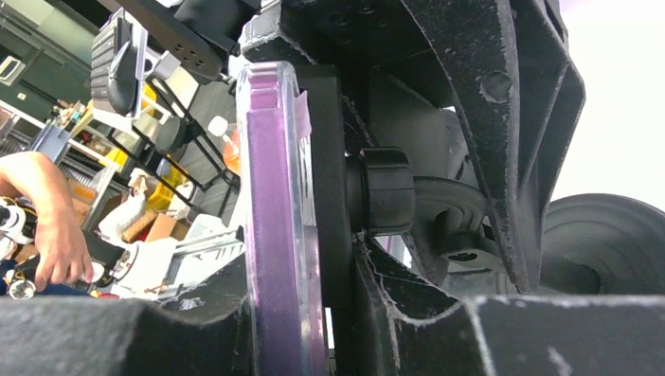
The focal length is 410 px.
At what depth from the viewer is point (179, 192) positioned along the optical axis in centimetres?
282.9

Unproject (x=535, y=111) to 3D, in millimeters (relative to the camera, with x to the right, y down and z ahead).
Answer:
(58, -22, 118)

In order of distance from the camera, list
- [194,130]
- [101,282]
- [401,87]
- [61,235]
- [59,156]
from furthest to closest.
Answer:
[59,156]
[194,130]
[101,282]
[61,235]
[401,87]

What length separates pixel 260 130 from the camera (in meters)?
0.084

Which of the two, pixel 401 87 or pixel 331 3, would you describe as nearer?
pixel 331 3

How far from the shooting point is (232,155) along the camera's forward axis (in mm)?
691

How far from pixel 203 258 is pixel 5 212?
37.1 cm

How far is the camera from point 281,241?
0.082 metres

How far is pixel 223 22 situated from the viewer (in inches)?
14.72

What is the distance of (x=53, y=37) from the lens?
4343 mm

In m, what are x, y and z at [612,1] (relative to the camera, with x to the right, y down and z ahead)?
(0.355, -0.238, 0.522)

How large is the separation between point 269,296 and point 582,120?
0.500 m

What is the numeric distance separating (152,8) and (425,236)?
1.032 feet

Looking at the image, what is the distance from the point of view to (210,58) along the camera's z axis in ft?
1.237

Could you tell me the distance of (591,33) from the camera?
51.9cm

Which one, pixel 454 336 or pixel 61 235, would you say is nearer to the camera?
pixel 454 336

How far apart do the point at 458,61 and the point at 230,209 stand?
2501mm

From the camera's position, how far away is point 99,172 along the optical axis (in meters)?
3.403

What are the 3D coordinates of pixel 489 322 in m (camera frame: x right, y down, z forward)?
(0.013, 0.011, 0.034)

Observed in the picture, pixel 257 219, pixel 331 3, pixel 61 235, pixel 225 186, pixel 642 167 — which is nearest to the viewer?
pixel 257 219

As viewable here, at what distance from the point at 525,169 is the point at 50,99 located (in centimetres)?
540.4

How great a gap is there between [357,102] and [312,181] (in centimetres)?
4.2

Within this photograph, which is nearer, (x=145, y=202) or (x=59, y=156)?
(x=145, y=202)
